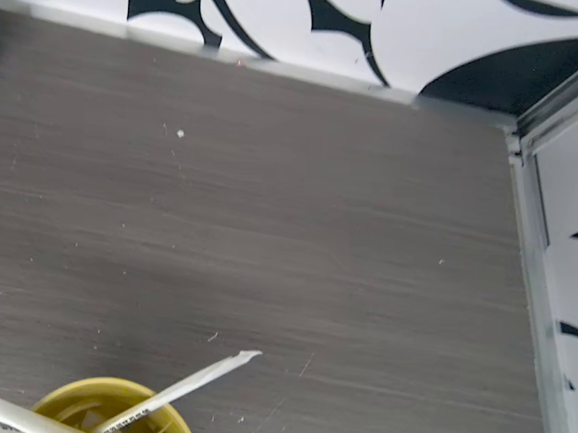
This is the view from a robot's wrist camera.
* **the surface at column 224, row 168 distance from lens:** 50.0 centimetres
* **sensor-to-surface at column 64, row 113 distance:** 45.8 centimetres
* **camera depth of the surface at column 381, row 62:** 59.7 centimetres
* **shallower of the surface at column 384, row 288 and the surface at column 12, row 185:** The surface at column 12, row 185
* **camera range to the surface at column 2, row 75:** 45.0 centimetres
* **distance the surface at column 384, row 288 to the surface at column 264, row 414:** 17.7 centimetres
